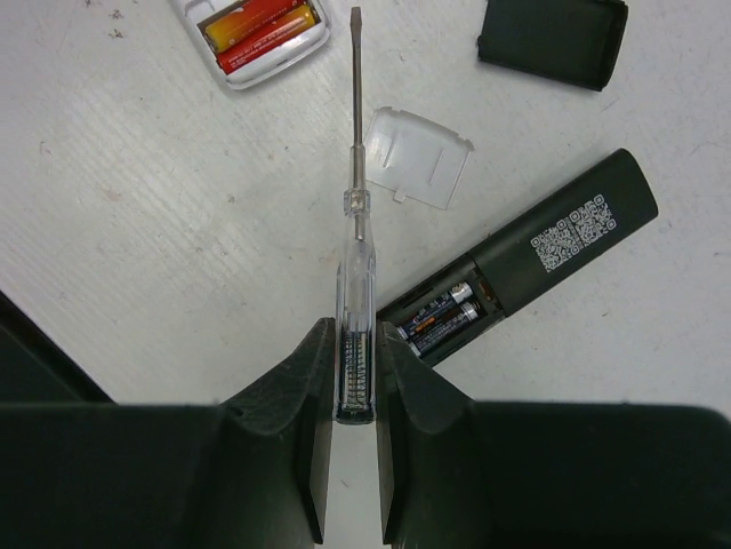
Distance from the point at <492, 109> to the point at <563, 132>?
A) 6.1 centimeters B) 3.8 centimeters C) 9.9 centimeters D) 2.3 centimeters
B)

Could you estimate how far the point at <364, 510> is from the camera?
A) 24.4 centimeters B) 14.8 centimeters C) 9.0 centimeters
A)

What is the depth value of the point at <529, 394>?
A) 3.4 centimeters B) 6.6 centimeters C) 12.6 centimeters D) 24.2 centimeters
D)

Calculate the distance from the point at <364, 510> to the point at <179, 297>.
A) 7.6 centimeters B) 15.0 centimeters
B)

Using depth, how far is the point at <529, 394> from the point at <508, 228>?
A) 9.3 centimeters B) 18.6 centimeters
A)

